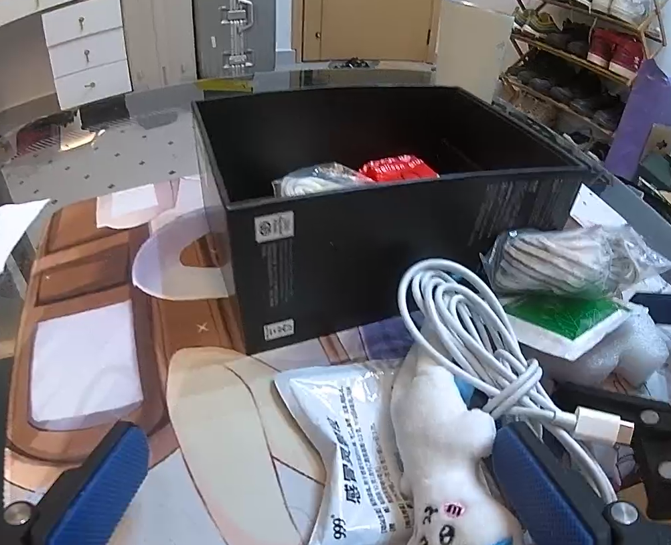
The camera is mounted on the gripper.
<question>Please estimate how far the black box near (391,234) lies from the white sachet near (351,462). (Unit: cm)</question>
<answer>8.6</answer>
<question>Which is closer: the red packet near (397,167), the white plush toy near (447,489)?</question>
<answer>white plush toy</answer>
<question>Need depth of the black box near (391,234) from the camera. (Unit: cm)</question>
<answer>15.7</answer>
